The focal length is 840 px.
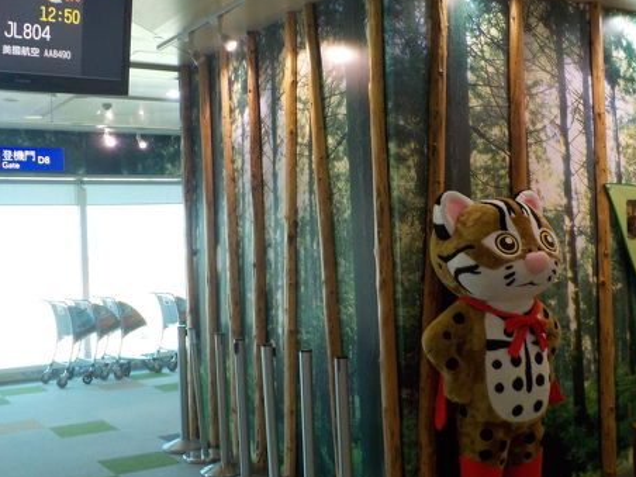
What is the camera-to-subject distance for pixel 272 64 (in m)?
5.55

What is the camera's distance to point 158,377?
391 inches

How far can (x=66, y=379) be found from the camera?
9.48 m

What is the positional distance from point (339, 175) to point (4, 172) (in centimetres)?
635

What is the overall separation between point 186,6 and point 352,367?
2.38 m

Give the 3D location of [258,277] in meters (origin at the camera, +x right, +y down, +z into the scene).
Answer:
(-0.40, 0.26, 5.61)

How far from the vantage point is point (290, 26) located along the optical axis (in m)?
5.19

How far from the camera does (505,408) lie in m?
4.15

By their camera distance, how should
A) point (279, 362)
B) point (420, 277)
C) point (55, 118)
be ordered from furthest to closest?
point (55, 118)
point (279, 362)
point (420, 277)

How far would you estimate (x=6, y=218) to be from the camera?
10270 millimetres

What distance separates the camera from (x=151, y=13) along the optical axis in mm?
5250

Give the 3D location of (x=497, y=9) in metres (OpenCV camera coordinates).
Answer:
(1.02, -1.31, 4.76)

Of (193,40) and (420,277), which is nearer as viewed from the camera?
(420,277)

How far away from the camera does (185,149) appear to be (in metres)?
6.63

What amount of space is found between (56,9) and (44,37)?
0.44 feet

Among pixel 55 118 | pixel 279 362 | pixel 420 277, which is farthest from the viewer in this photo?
pixel 55 118

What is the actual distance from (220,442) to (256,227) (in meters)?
1.50

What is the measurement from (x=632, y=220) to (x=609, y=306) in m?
0.62

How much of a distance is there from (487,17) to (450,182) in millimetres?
990

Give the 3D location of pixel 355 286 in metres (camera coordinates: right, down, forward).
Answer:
(0.21, 0.27, 4.71)

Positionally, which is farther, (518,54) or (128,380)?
(128,380)

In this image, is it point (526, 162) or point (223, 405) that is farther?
point (223, 405)

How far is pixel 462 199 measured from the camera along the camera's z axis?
4.16m
